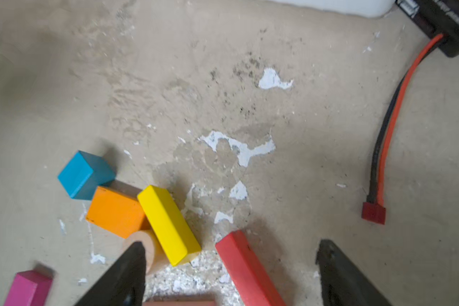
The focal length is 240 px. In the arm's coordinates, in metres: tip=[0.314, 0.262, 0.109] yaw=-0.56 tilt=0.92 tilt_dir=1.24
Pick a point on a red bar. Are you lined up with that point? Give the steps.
Red bar: pixel (250, 276)
Where the gripper would land, going straight down: (265, 245)
Error right in the image ≈ -0.007 m
Error up in the image ≈ -0.016 m
Image right, in the arm's axes = (cos(yaw), sin(yaw)) = (cos(-0.56), sin(-0.56)) = (0.847, -0.531)
Image up, in the arm's axes = (-sin(yaw), cos(yaw)) = (0.531, 0.847)
Move = error right · image right + error up · image up = -0.007 · (0.847, -0.531) + (-0.016) · (0.531, 0.847) = (-0.014, -0.010) m
New position = tip + move = (0.314, 0.262) + (-0.014, -0.010) = (0.300, 0.252) m
Length of the move = √((-0.014)² + (-0.010)²) = 0.017 m
Lined up (within 0.02 m)? 0.017 < 0.02, so yes
